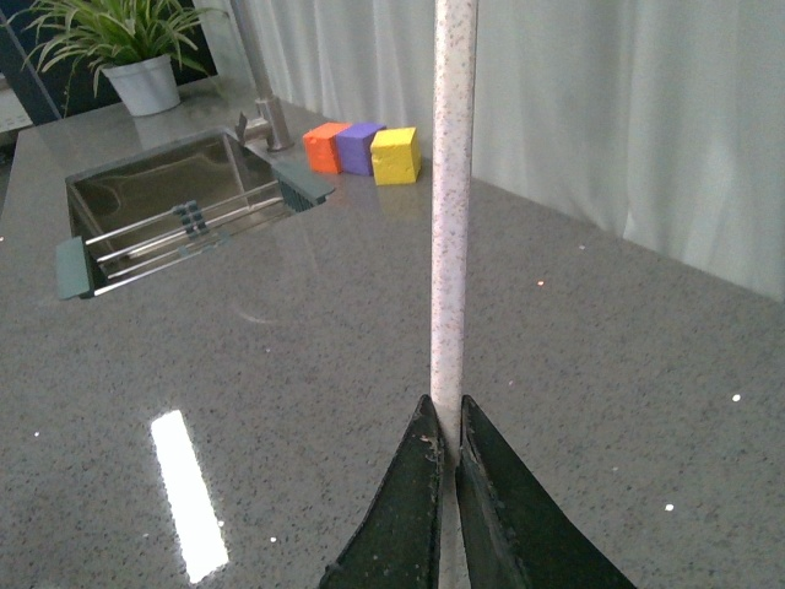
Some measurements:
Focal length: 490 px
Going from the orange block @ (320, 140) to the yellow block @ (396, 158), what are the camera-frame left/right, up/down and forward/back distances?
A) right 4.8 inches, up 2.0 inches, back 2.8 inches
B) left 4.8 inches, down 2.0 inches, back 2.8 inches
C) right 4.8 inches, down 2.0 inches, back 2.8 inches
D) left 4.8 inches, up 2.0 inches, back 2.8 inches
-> C)
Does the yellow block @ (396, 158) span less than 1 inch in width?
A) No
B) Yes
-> A)
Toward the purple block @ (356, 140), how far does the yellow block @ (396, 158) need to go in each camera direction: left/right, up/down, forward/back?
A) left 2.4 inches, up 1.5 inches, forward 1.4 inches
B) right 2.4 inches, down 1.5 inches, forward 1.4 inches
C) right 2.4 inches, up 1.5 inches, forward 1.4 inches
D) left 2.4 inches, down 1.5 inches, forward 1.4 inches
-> A)
